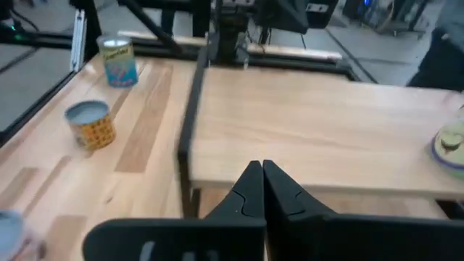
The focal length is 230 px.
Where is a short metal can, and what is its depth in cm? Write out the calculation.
Location: (88, 114)
Edges: (82, 101), (102, 146)
Apparent span = sqrt((102 - 82)**2 + (146 - 101)**2) = 49 px
Physical span ~ 8.3 cm
Depth = focal length * physical span / apparent span = 230 * 8.3 / 49 = 39.0 cm
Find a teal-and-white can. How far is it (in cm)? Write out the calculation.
Location: (114, 46)
Edges: (112, 36), (125, 86)
Apparent span = sqrt((125 - 112)**2 + (86 - 36)**2) = 52 px
Physical span ~ 11.1 cm
Depth = focal length * physical span / apparent span = 230 * 11.1 / 52 = 49.1 cm
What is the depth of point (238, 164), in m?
0.211
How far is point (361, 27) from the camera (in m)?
3.885
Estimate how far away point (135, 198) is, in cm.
34.0
